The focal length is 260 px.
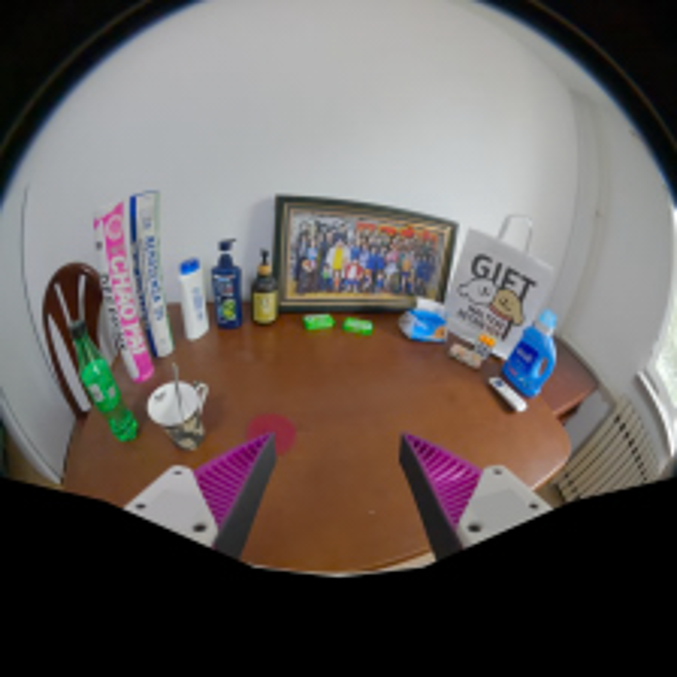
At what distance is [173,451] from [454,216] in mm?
1086

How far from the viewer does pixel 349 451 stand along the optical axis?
0.439 metres

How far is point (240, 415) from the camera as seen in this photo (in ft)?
1.534

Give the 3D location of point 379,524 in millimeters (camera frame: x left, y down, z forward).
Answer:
(-62, 287, 327)

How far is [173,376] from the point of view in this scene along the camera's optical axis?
51.4 cm

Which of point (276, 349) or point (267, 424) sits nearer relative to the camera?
point (267, 424)

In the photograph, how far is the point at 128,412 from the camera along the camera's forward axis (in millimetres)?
351

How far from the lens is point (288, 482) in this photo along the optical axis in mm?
374

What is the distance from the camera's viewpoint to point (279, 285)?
76.9cm

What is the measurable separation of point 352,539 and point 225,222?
2.711ft

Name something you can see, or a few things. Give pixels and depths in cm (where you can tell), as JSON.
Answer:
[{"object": "blue spray bottle", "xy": [527, 358], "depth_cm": 60.8}, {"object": "brown round wooden table", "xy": [340, 388], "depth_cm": 57.2}, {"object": "tall clear bottle", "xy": [104, 388]}, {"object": "white gift bag", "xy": [497, 288], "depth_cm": 69.5}, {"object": "white bottle", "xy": [191, 300], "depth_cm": 57.6}, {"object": "white mug", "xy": [176, 397], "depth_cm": 38.7}]

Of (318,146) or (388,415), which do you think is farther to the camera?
(318,146)

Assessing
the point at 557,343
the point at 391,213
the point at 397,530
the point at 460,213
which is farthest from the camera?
the point at 557,343

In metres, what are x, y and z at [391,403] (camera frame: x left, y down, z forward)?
(-0.113, 0.142, 0.552)

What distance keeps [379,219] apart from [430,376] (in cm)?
49.0

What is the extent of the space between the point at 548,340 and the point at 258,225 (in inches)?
35.35

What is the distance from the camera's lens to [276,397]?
0.522m

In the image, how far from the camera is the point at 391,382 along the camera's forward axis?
1.999 feet
